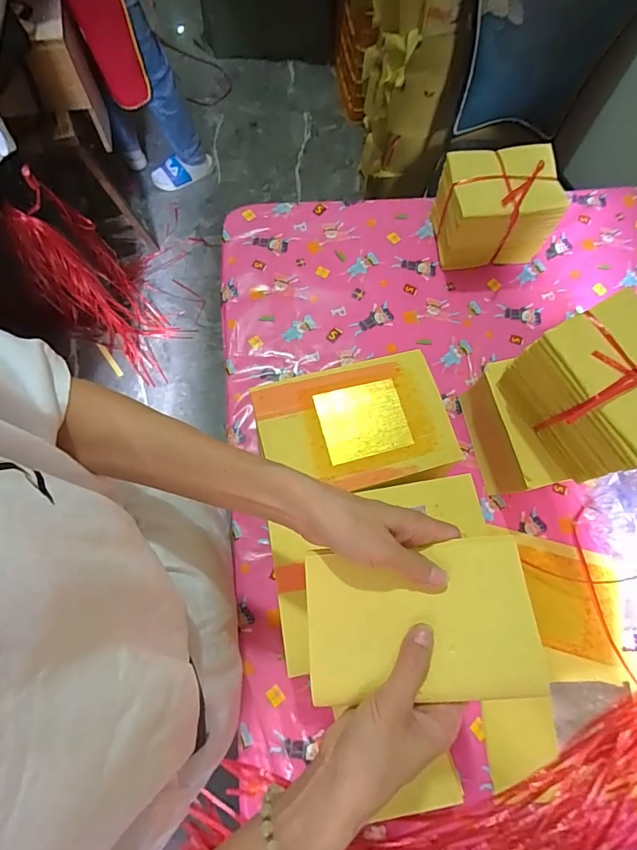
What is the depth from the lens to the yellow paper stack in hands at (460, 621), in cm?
32.1
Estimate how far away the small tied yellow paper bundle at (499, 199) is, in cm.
71.8
